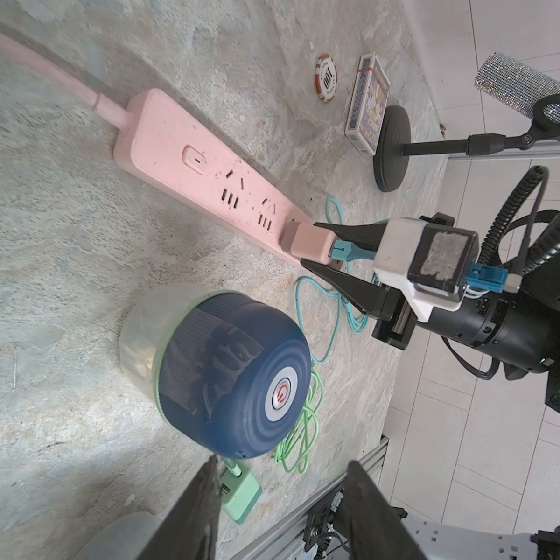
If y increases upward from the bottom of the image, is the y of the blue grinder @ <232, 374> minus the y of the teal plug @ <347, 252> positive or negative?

Negative

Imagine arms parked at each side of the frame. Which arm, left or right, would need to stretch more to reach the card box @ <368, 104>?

Left

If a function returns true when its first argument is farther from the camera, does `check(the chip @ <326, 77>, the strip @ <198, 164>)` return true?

Yes

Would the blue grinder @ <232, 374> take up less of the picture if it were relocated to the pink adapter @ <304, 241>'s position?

Yes

